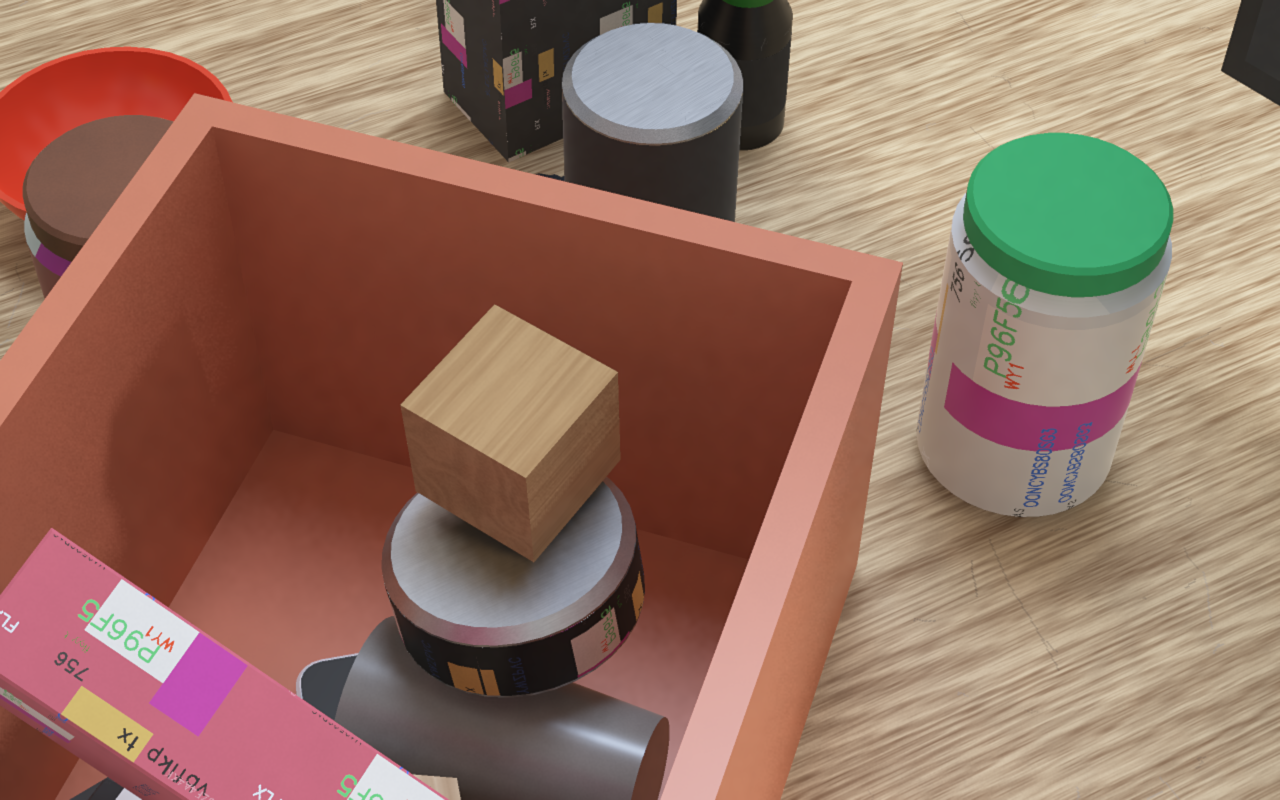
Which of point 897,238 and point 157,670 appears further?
point 897,238

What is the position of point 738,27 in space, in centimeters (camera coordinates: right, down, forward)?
(4.4, -16.7, 90.6)

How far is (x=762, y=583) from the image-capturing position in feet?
1.924

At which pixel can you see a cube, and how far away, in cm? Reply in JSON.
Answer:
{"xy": [513, 431], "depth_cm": 62.8}

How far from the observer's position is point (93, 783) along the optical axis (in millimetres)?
731

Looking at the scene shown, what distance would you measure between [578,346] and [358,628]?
14.2 cm

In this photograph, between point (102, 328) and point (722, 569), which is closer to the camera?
point (102, 328)

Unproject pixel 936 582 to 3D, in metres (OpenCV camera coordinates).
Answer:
(0.116, 0.072, 0.795)

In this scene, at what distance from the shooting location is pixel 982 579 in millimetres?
797

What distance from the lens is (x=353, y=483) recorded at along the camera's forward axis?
0.821 metres

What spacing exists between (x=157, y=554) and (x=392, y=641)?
125 millimetres

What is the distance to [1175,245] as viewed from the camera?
3.013 feet

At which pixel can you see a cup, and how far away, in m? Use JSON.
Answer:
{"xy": [501, 732], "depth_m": 0.663}

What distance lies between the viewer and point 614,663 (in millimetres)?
766

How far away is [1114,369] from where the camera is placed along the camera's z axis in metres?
0.750

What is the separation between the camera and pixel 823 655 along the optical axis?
29.76 inches

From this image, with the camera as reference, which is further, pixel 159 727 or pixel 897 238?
pixel 897 238

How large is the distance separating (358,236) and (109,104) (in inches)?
10.84

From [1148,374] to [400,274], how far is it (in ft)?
1.092
